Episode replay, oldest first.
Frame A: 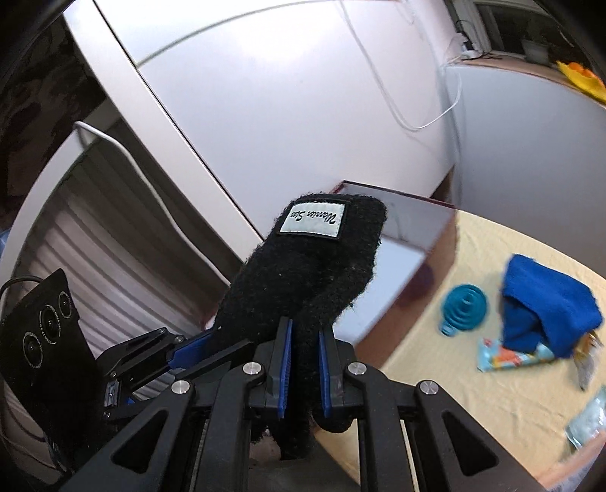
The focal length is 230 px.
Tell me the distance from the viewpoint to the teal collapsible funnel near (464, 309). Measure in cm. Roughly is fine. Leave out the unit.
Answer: 23
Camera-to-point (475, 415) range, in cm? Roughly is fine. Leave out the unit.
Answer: 15
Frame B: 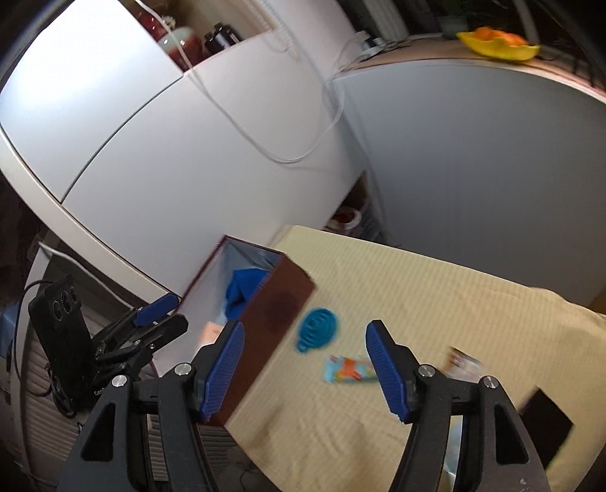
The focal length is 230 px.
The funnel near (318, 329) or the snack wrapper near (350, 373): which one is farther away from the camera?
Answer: funnel
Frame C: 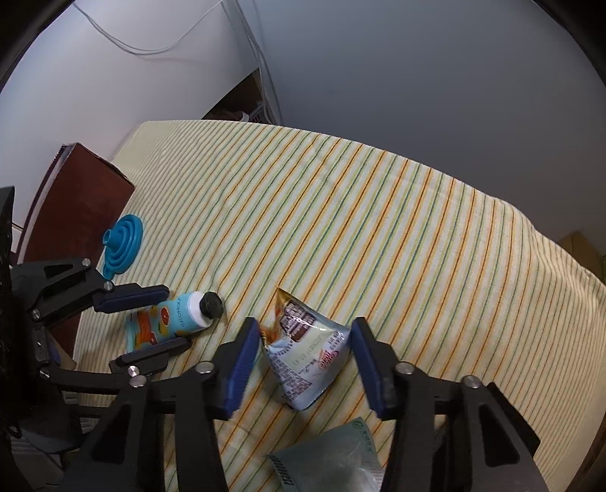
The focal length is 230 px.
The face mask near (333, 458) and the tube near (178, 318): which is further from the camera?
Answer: tube
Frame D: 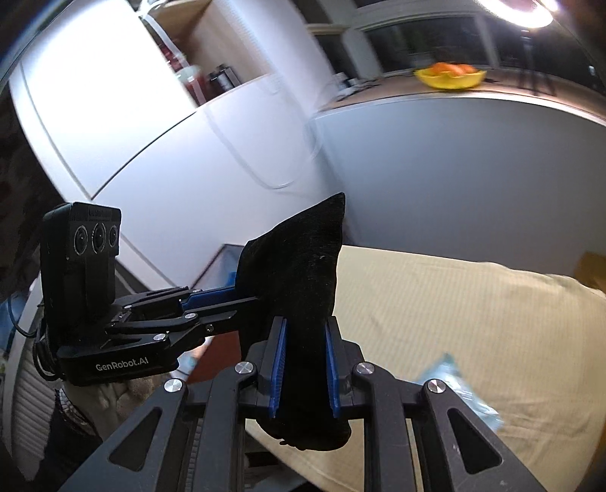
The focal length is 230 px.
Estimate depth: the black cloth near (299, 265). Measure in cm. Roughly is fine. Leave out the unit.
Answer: 13
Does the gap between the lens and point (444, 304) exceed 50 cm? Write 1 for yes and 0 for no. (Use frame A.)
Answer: 0
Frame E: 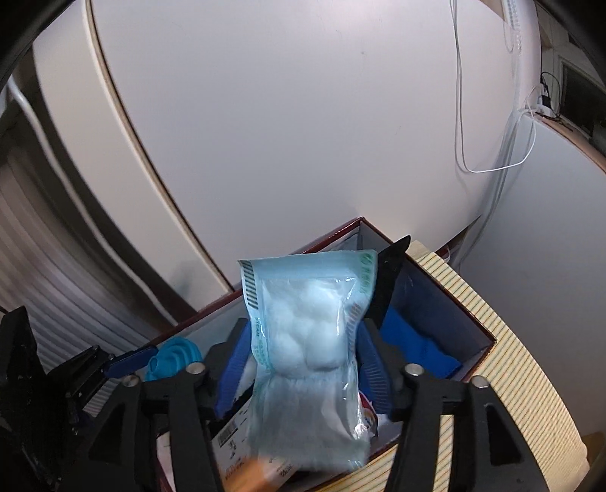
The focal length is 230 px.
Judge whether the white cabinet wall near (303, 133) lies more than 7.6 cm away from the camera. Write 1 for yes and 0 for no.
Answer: 1
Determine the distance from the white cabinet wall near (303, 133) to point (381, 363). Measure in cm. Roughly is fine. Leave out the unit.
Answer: 16
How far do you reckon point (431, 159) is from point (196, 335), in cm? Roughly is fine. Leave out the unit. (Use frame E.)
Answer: 35
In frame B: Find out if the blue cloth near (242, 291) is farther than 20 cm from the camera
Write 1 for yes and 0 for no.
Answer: 1
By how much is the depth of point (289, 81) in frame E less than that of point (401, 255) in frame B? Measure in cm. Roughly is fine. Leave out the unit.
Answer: 21
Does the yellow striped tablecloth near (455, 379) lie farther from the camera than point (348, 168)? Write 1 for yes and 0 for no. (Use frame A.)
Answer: 0
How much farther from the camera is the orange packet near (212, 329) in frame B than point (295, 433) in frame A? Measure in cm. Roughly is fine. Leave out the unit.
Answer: 21
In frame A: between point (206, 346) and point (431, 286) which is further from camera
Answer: point (431, 286)
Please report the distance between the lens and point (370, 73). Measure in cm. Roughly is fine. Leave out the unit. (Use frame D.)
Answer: 91
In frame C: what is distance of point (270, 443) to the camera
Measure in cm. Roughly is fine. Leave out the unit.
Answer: 10
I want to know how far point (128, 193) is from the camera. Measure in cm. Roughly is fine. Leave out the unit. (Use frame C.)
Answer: 19
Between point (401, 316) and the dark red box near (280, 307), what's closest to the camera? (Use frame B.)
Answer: point (401, 316)
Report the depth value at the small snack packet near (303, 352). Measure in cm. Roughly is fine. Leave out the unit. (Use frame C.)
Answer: 10
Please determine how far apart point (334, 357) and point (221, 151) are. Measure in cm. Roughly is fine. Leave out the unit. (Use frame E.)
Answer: 15
